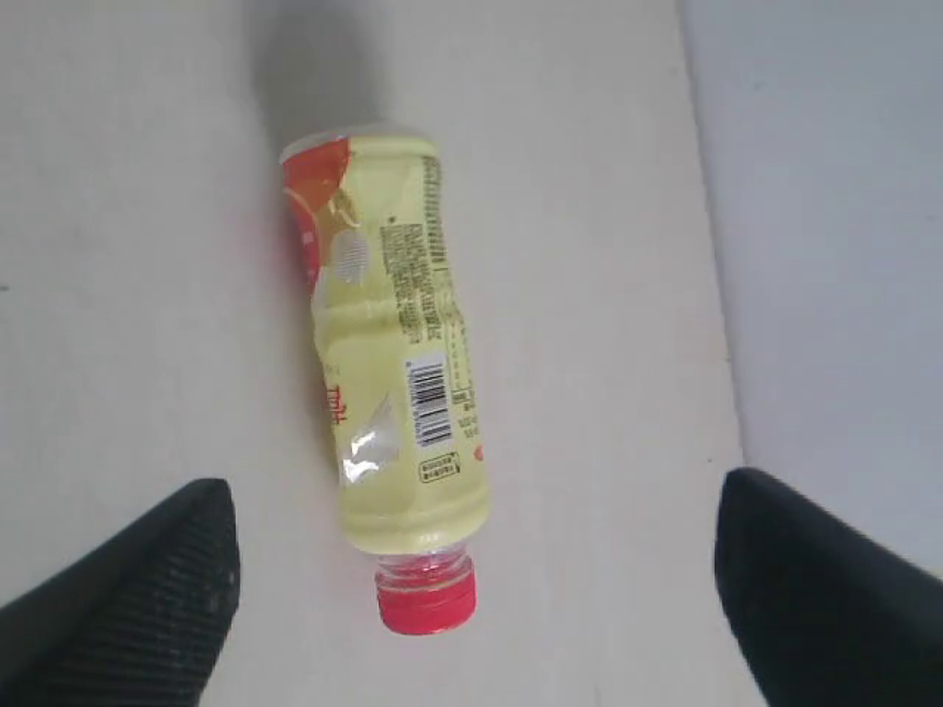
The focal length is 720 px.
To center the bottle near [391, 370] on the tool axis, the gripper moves 2.9 centimeters to the left and 3.7 centimeters down.
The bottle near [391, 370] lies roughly 15.5 centimeters from the fingertips.
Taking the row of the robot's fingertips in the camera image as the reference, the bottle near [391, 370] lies above it.
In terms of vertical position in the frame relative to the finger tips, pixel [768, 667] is further down.
